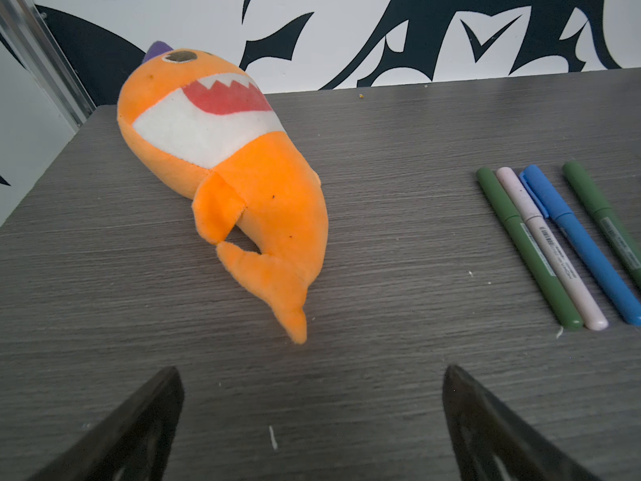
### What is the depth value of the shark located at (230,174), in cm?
About 17.8cm.

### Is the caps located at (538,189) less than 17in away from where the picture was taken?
Yes.

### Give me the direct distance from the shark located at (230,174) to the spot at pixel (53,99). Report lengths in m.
About 0.380m.

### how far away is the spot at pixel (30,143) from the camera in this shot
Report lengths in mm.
About 318mm.

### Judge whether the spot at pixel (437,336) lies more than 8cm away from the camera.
Yes.

